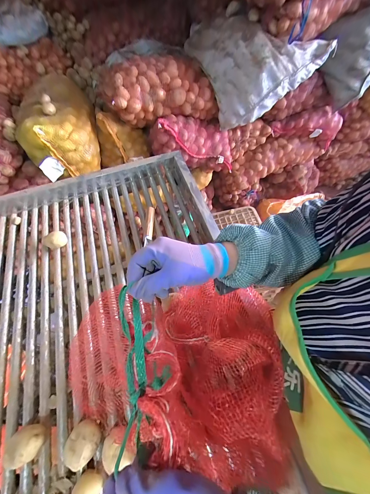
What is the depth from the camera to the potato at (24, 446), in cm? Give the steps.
Edges: (44, 426), (3, 467)
Physical size parallel to the image plane ≈ 10.2 cm
Size in the image = √((44 − 3)² + (467 − 426)²) = 58 px
Focal length ≈ 200 px
Distance = focal length × physical size ÷ size in the image = 200 × 10.2 ÷ 58 = 35.2 cm
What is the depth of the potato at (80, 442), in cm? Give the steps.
Edges: (94, 421), (69, 469)
Physical size parallel to the image plane ≈ 9.3 cm
Size in the image = √((94 − 69)² + (469 − 421)²) = 54 px
Distance = focal length × physical size ÷ size in the image = 200 × 9.3 ÷ 54 = 34.4 cm
